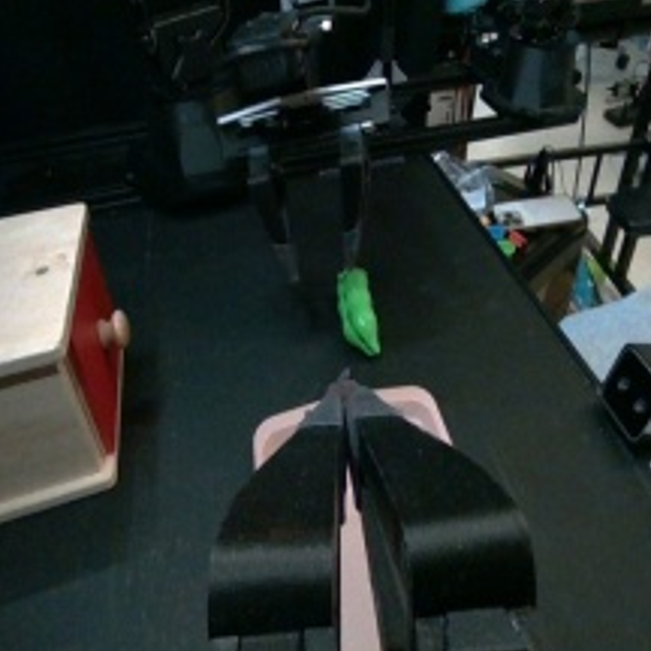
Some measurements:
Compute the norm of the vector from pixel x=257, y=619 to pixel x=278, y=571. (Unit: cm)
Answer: 0.6 cm
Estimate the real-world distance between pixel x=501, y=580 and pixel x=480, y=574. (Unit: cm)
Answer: 0.3 cm
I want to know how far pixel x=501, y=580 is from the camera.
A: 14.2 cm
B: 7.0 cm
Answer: B
